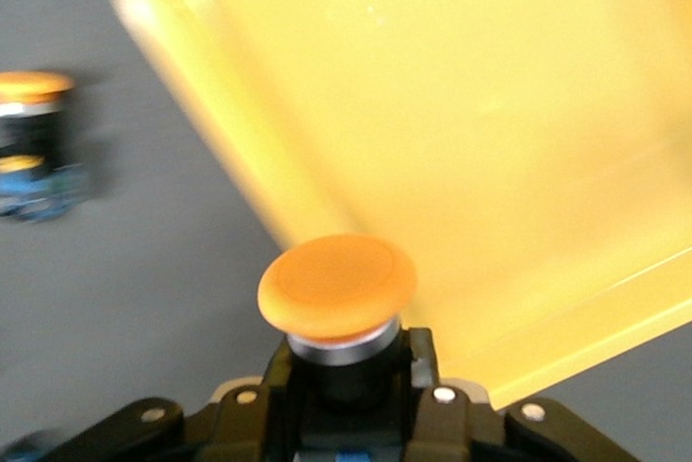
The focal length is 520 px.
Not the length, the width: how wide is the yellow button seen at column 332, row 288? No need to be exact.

39 mm

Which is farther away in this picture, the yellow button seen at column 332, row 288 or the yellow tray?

the yellow tray

